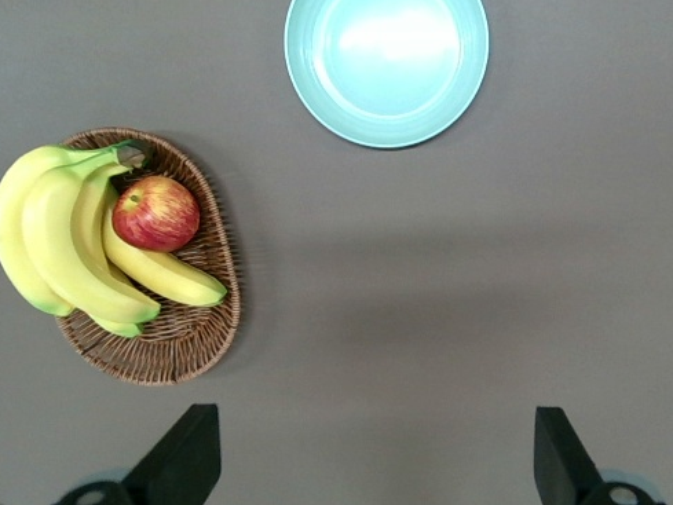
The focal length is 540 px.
> What's the distance between the gripper's fingertips and the plate near [386, 33], in cm?
43.6 cm.
> The apple near [156, 215]: how far in front of the fingers, along the direction the hand points, in cm?
Something like 35.1 cm.
> Exercise: find the lateral displacement from the fingertips to the apple near [156, 215]. I need it in cm.
Best guess: 23.8 cm left.
> Up or down, going by the wrist camera, to point the end effector at the apple near [156, 215]?
Up, toward the apple near [156, 215].
